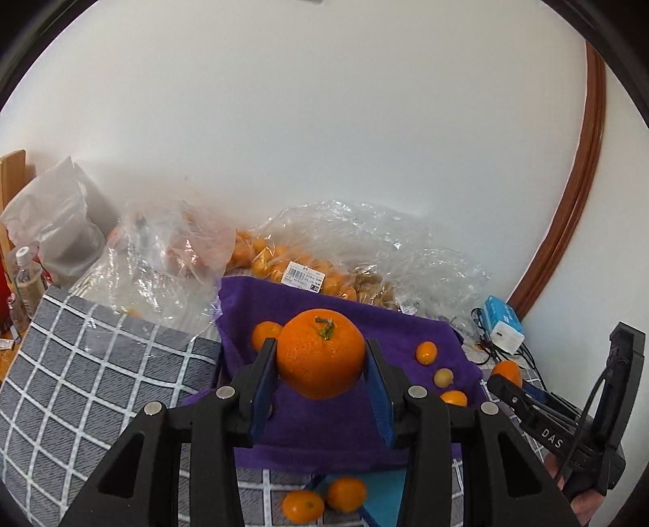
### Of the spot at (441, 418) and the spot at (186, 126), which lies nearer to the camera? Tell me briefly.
Going with the spot at (441, 418).

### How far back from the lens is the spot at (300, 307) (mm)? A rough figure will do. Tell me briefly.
Around 313mm.

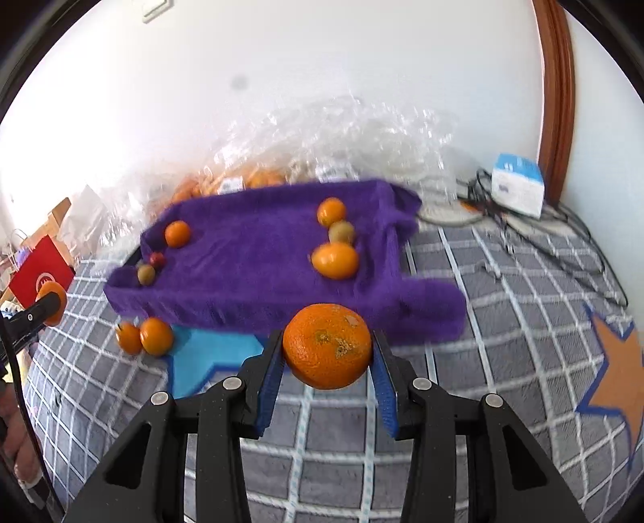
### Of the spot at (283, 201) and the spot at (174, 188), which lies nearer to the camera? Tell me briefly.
Going with the spot at (283, 201).

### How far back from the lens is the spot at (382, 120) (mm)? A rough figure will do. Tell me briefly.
Around 322mm.

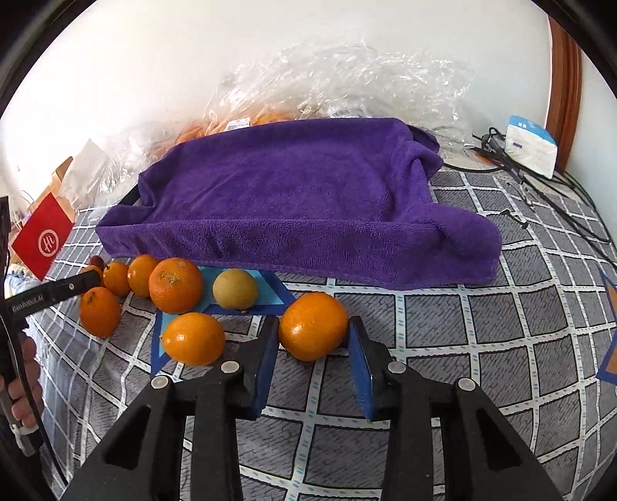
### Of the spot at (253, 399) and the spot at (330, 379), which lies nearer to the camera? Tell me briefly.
Going with the spot at (253, 399).

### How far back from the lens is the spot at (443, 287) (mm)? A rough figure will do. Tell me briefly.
Around 136mm.

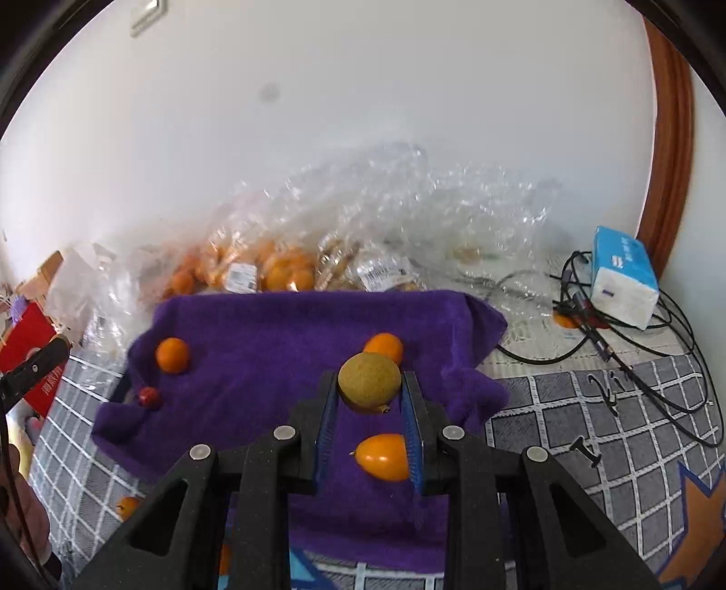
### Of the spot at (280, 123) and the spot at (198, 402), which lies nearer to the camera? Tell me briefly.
Going with the spot at (198, 402).

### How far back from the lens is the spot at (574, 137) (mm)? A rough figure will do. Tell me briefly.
Around 231mm.

